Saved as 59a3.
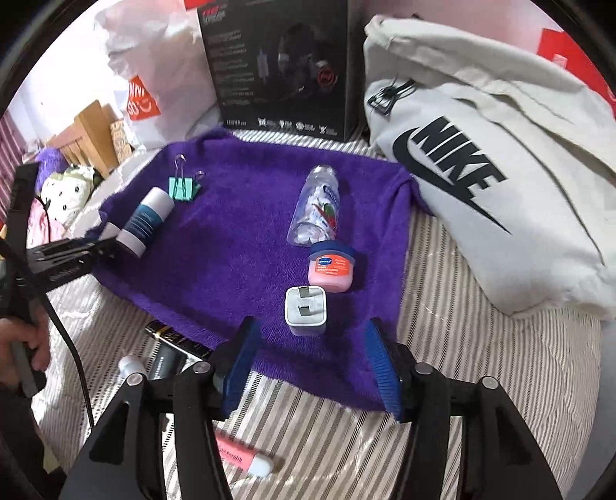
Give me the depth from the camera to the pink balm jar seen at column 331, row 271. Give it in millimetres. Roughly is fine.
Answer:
172
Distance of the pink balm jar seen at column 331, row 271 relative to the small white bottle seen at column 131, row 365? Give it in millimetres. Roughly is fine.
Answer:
182
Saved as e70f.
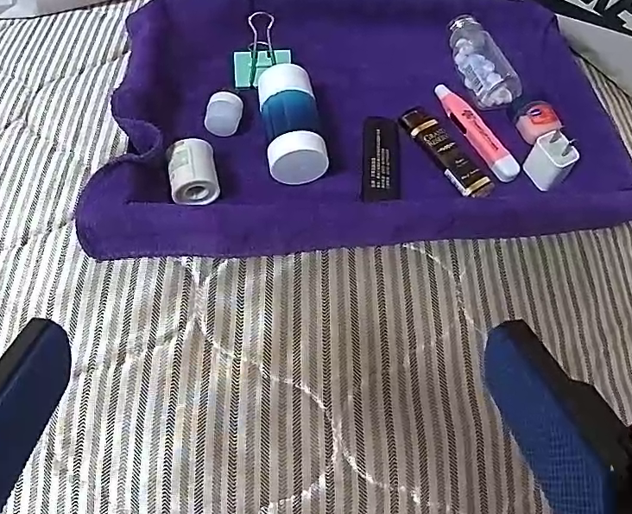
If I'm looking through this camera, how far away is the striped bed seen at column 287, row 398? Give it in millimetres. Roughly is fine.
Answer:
271
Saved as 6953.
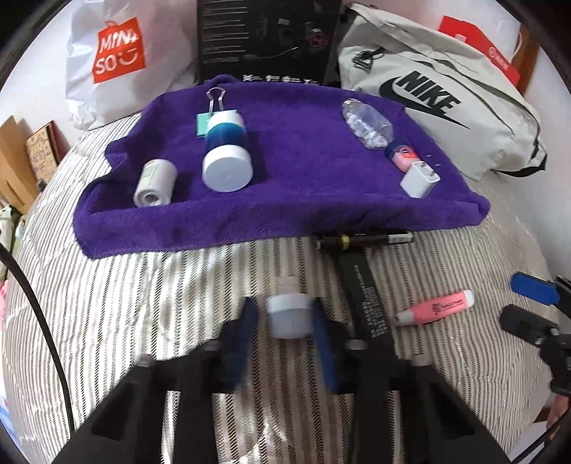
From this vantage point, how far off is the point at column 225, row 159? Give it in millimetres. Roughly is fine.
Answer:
136
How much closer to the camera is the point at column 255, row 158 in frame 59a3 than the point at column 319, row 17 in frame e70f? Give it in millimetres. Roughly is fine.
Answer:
138
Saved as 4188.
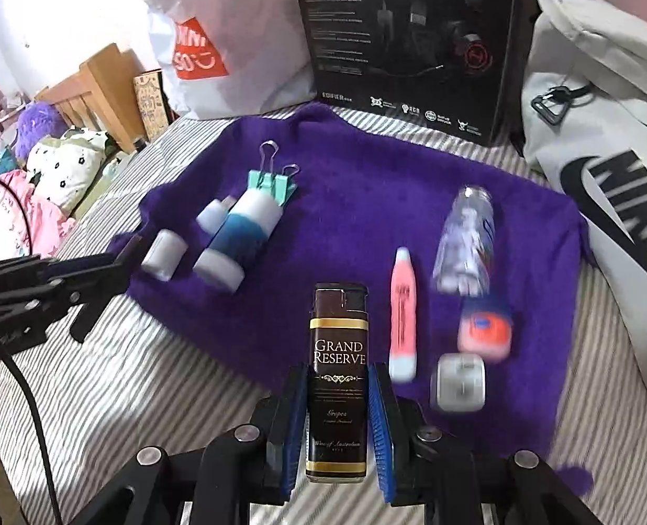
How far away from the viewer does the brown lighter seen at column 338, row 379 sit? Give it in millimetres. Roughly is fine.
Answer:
112
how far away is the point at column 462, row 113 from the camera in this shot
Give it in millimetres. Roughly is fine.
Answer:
275
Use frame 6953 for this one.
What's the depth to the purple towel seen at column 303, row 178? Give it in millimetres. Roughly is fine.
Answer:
177
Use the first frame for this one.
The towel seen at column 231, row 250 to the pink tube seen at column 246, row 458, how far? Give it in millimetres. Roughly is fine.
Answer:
173
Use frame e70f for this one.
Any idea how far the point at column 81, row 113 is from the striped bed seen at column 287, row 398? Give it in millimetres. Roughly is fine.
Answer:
250
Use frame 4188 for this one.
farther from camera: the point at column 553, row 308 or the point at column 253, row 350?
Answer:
point at column 253, row 350
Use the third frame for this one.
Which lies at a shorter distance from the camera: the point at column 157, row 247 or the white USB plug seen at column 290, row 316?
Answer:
white USB plug seen at column 290, row 316
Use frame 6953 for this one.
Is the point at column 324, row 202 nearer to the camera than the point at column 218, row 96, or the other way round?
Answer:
point at column 324, row 202
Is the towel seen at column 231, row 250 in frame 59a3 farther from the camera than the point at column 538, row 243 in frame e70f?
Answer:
No.
